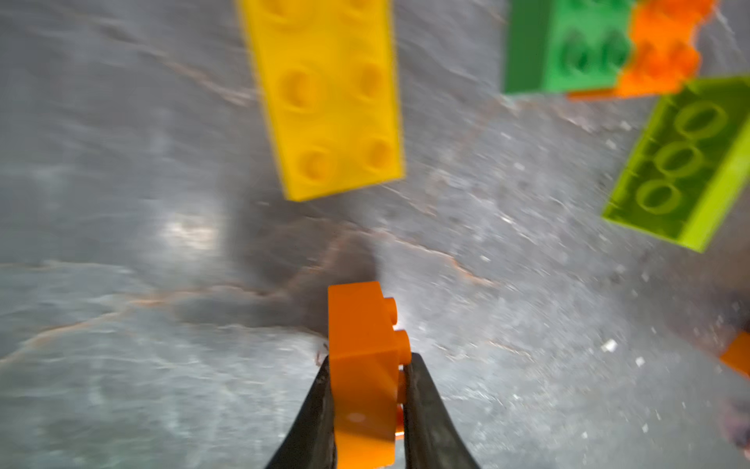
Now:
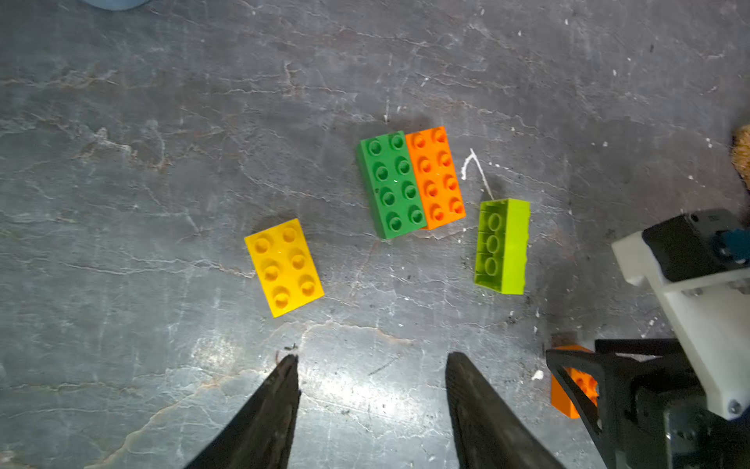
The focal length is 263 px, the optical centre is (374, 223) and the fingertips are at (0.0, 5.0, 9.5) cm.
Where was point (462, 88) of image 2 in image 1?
out of view
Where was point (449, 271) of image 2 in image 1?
[577, 190]
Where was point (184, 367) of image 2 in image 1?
[89, 263]
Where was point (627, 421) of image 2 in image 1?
out of view
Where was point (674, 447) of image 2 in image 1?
out of view
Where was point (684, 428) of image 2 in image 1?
out of view
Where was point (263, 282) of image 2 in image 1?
[278, 116]
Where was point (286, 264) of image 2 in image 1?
[340, 80]
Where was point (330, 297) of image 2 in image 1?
[392, 189]
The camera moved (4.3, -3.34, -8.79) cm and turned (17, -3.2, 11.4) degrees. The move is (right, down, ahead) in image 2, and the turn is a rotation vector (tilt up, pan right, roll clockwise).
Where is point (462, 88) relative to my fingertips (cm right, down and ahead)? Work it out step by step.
Match in image 1: out of view, so can't triangulate
Depth by eye ~ 21.3 cm
Right of the camera ~ 7.1 cm
Down from the camera ~ -10.3 cm
From the fingertips = (right, down, depth) - fingertips = (7.1, -10.3, 21.3) - (0.0, 5.0, 9.5) = (7.1, -15.3, 11.8) cm
Would closing now pinch that exact spot? no
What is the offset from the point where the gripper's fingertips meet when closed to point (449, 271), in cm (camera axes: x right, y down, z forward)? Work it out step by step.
Match in image 1: (577, 190)
Lens distortion: small
Without the rotation = (577, 190) rotated by (-17, 3.2, -11.4) degrees = (595, 226)
Disparity in x = 595 - 449 = 146 px
Pixels from centre = 595 - 374 = 221 px
Depth = (focal length * move right - pixels from centre * move ahead) / disparity = (263 * 4.3 - 221 * (-8.79)) / 146 = (1130.9 - (-1942.59)) / 146 = 3073.49 / 146 = 21.1 cm
Right of the camera ~ 6.0 cm
Down from the camera ~ 3.6 cm
From the fingertips = (right, down, depth) - fingertips = (6.0, 3.6, 21.1) - (0.0, 5.0, 9.5) = (6.0, -1.4, 11.6) cm
Would closing now pinch that exact spot? no
